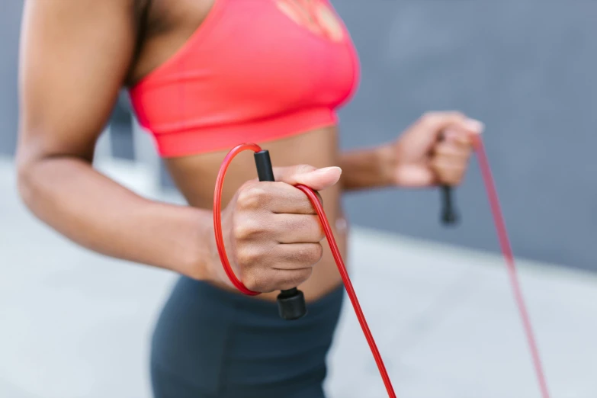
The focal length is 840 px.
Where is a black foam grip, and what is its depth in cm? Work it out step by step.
Pixel: (293, 295)
Endpoints: (261, 152), (294, 318)
Size in the image = √((294 - 261)² + (318 - 152)²) = 169 px
True size ≈ 13.3 cm
Distance = focal length · true size / size in the image = 840 · 13.3 / 169 = 66.1 cm
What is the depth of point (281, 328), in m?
0.811
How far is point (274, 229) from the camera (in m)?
0.623
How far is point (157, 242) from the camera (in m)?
0.687
